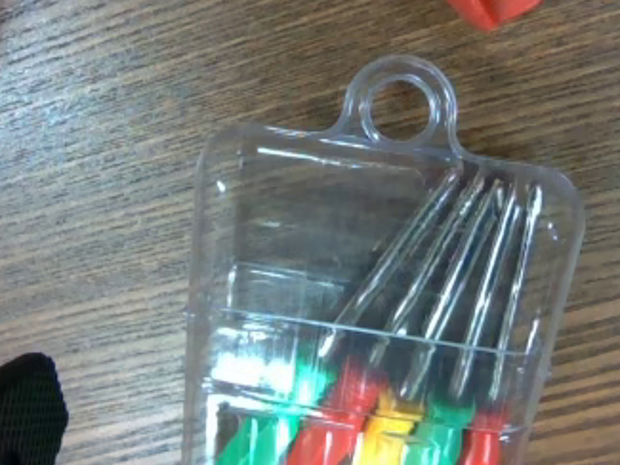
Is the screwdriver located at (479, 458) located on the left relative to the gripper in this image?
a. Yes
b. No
b
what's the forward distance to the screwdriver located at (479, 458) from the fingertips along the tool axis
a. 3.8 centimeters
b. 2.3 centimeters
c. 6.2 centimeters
b
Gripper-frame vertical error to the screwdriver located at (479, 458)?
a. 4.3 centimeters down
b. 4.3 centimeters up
a
